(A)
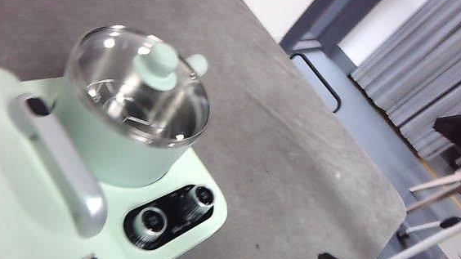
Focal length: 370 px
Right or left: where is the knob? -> left
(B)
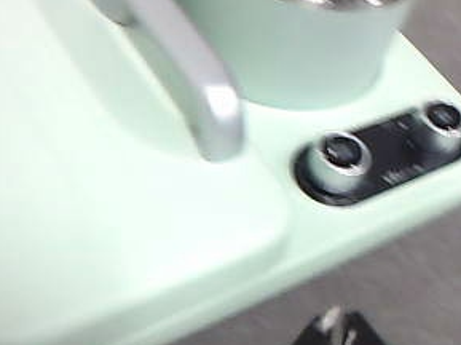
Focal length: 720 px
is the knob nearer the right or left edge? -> right
